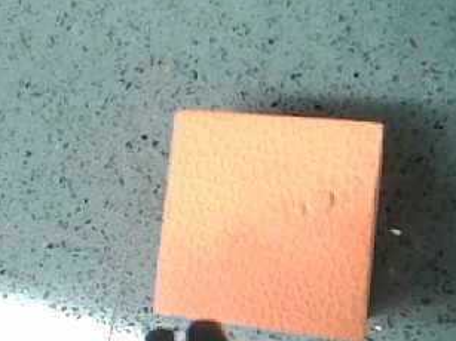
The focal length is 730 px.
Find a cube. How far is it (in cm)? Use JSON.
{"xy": [269, 223], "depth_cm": 20.3}
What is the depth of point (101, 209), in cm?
28.1
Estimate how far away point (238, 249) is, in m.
0.20
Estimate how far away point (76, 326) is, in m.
0.28
